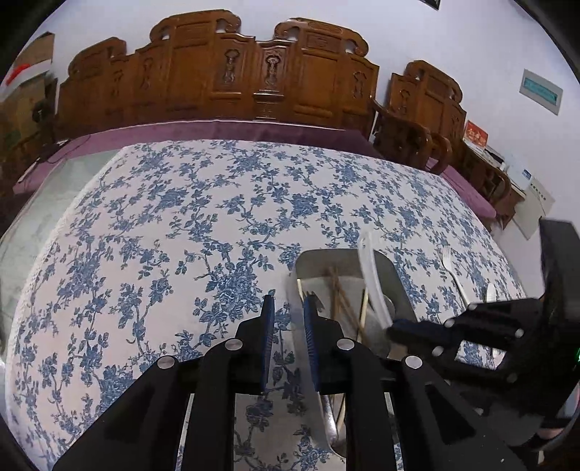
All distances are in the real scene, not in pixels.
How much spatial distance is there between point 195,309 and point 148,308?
0.196 feet

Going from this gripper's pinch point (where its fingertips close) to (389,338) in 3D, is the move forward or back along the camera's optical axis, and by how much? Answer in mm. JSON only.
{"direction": "forward", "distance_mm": 28}

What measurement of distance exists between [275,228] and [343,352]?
0.886 feet

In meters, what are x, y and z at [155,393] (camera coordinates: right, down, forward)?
(-0.042, 0.046, 0.049)

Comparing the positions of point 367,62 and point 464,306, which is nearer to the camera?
point 464,306

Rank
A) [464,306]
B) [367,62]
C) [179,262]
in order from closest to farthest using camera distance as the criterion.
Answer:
[179,262] < [464,306] < [367,62]

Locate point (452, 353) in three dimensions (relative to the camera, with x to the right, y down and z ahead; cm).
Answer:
(11.2, 7.4, 11.0)

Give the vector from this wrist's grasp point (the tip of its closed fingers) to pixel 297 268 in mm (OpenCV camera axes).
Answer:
(9, -10, 123)

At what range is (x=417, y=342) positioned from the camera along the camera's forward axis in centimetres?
13.5

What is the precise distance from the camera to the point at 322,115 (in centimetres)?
106.1

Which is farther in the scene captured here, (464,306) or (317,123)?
(317,123)

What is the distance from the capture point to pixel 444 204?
515 mm

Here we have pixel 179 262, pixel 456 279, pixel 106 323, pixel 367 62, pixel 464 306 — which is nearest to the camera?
pixel 106 323

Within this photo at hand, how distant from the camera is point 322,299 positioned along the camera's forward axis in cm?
25.9

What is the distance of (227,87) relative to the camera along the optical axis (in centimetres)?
91.0

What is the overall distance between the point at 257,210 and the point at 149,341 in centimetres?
24.9

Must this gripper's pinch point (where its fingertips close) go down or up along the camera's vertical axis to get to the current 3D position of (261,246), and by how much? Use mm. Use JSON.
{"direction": "up", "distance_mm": 34}

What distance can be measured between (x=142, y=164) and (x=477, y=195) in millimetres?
1535

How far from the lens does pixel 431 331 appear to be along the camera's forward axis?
5.23 inches

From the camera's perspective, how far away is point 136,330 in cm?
19.0

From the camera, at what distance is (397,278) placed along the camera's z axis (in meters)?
0.23

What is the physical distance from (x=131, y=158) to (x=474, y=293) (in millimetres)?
810

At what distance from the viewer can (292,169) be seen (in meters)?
0.47

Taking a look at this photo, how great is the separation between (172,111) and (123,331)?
1191 mm

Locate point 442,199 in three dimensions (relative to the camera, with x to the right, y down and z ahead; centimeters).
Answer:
(44.6, -13.7, 53.3)

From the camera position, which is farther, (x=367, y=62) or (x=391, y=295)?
(x=367, y=62)

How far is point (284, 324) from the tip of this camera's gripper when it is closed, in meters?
0.11
